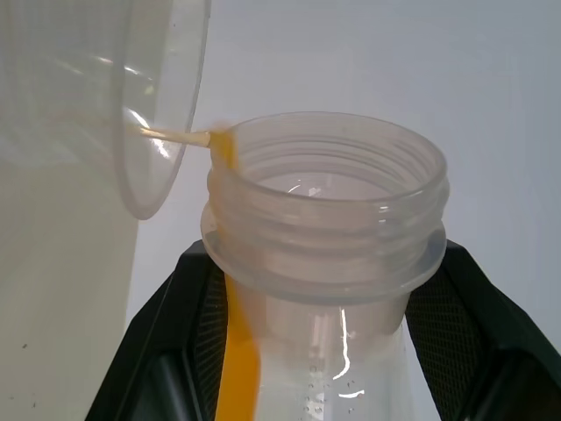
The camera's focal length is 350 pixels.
If I'm looking through this camera, how far away is the point at (x=467, y=288) in mm? Roughly is fine. -> 67
distance camera the point at (x=144, y=324)
Give it in mm. Roughly is fine. -> 63
What depth would a depth sensor at the camera report for the point at (x=216, y=303) in mm? Roughly is fine. -> 71
From the camera, how far is the point at (x=237, y=274) in mm? Roughly is fine. -> 70
